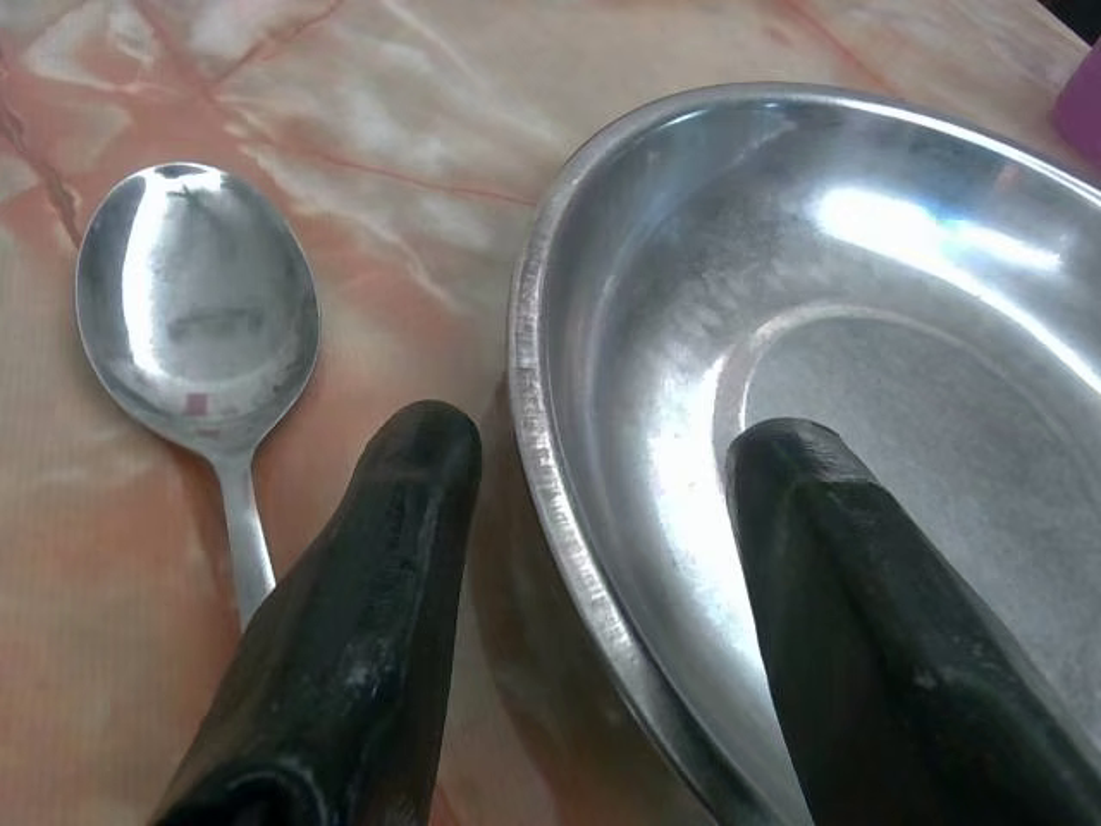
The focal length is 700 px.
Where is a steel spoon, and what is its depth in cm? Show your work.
Location: (198, 338)
Edge pixels: (145, 426), (319, 324)
Size in the image = sqrt((319 - 145)**2 + (426 - 324)**2) = 202 px
Physical size ~ 3.3 cm
Distance = focal length * physical size / size in the image = 700 * 3.3 / 202 = 11.4 cm
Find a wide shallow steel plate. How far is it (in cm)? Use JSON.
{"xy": [809, 394], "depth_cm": 15.5}
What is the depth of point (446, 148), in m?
0.177
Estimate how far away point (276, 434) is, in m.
0.123
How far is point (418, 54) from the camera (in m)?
0.197
